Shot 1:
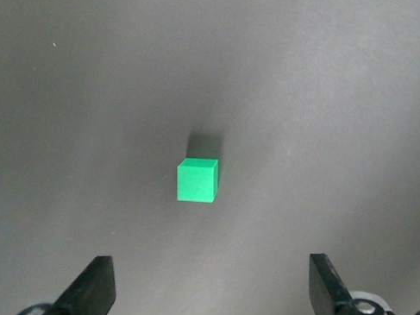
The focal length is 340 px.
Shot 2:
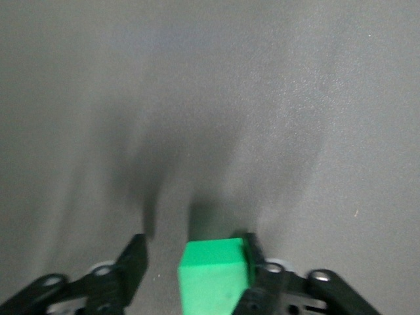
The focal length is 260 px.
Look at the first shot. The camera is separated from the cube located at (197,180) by 33 centimeters.
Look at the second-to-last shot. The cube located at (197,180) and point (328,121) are 14 centimeters apart.
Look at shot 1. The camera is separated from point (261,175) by 36 centimeters.
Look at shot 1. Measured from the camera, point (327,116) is 33 centimeters away.
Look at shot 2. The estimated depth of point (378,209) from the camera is 16 centimeters.
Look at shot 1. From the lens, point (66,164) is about 39 centimeters away.
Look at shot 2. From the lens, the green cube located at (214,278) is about 12 centimeters away.
